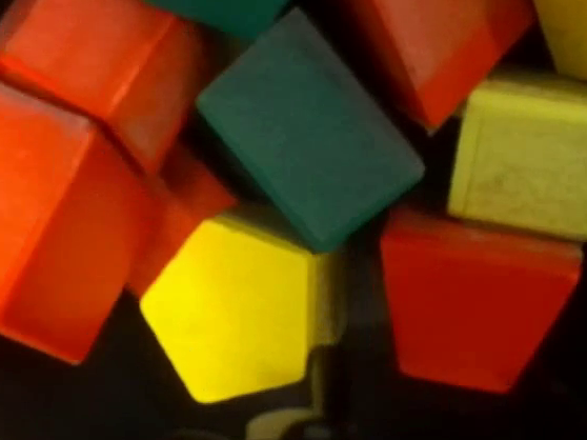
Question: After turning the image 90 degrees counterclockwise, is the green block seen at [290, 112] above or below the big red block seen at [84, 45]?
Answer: Above

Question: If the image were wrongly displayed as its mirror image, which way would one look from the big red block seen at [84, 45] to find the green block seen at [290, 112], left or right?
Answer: Left

